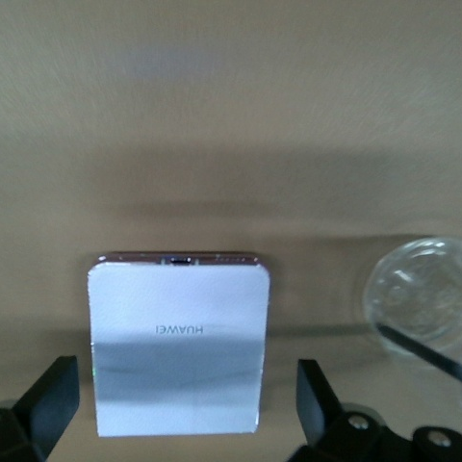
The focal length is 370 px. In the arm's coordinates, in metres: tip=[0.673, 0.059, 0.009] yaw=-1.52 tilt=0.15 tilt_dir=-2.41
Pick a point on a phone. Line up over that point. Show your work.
Phone: at (177, 346)
Going straight down, the gripper lands at: (191, 366)
Gap right in the picture ≈ -0.006 m
Gap up in the picture ≈ 0.010 m
Picture right, in the arm's axes = (cos(yaw), sin(yaw)) = (cos(-1.52), sin(-1.52)) = (0.051, -0.999)
Picture up, in the arm's axes = (-sin(yaw), cos(yaw)) = (0.999, 0.051)
Move = gap right × picture right + gap up × picture up = -0.006 × (0.051, -0.999) + 0.010 × (0.999, 0.051) = (0.010, 0.007) m
Target = tip + move = (0.673, 0.059) + (0.010, 0.007) = (0.683, 0.066) m
Length of the move = √(0.010² + 0.007²) = 0.012 m
Lined up already (within 0.02 m)? 0.012 < 0.02, so yes
